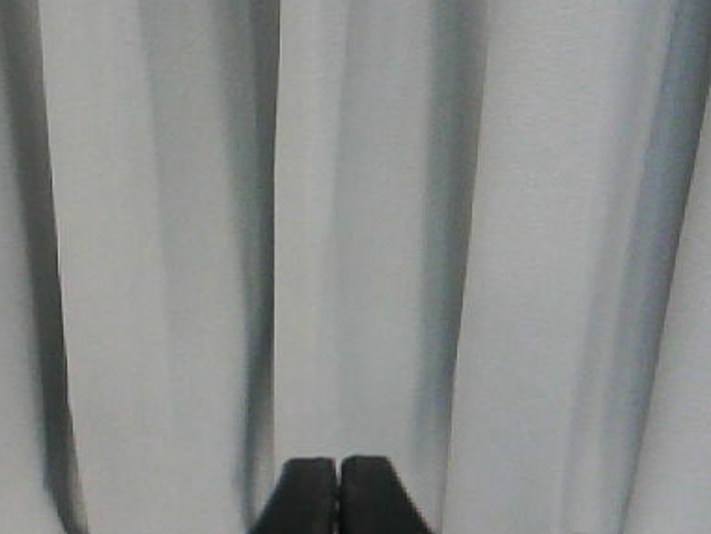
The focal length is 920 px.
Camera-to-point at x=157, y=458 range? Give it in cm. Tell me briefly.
59.3 cm, roughly.

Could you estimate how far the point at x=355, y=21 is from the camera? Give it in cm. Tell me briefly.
I'd say 47.8 cm.

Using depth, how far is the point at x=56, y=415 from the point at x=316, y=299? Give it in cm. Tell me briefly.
Roughly 20.4 cm in a straight line.

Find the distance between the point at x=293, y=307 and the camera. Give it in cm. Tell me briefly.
About 53.9 cm from the camera.

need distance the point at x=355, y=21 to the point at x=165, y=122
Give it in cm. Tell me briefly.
11.5 cm or so.

